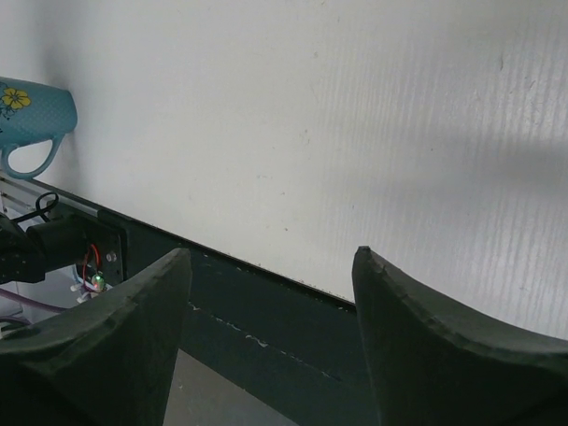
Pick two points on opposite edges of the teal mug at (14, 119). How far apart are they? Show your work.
Physical size ≈ 10.4 cm
Edge pixels: (4, 171), (22, 80)
Size in the image = sqrt((22 - 4)^2 + (171 - 80)^2) = 93 px
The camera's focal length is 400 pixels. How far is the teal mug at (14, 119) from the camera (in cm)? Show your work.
Depth = focal length * physical size / size in the image = 400 * 10.4 / 93 = 44.7 cm
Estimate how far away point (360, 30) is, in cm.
25.4
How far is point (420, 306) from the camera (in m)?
0.089
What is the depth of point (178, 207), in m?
0.407
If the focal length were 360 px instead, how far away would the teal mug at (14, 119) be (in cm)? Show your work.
Depth = focal length * physical size / size in the image = 360 * 10.4 / 93 = 40.3 cm
